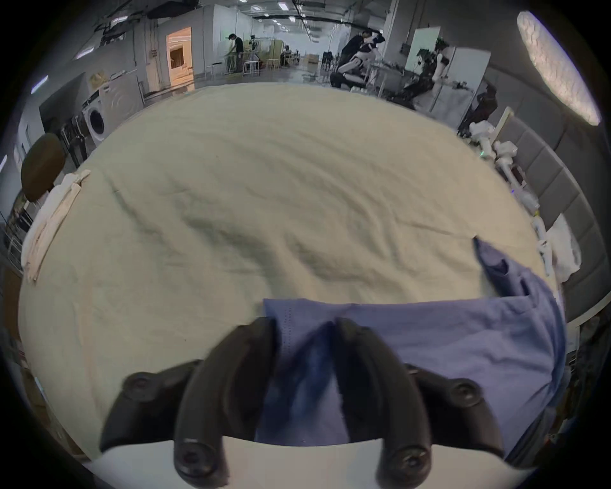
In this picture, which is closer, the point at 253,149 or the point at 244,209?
the point at 244,209

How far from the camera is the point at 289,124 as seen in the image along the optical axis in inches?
10.47

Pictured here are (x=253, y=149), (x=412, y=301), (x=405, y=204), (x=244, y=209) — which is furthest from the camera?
(x=253, y=149)

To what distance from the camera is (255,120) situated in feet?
0.89

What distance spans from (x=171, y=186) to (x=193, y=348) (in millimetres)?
175

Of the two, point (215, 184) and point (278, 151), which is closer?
point (215, 184)

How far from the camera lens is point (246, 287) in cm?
11.9

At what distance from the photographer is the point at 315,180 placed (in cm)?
18.6

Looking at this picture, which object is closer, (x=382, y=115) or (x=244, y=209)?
(x=244, y=209)

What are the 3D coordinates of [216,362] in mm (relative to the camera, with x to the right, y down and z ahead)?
(-38, 49, 60)

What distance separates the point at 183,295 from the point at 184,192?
11.4cm

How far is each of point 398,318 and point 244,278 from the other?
0.12 m

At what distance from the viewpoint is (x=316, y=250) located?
140mm

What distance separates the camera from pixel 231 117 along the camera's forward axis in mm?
279

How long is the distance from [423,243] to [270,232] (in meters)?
0.15

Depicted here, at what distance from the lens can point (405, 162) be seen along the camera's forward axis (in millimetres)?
246

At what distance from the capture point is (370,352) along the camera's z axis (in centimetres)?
6.8

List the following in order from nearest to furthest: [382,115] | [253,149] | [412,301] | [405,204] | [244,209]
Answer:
[412,301] → [244,209] → [405,204] → [253,149] → [382,115]

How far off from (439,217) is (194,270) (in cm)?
26.5

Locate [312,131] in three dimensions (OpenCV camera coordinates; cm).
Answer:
(1.1, -18.6, 25.8)

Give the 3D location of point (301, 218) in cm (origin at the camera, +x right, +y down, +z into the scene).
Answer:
(-0.4, -2.4, 15.6)

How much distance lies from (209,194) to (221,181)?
0.83 inches

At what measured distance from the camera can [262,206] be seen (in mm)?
158
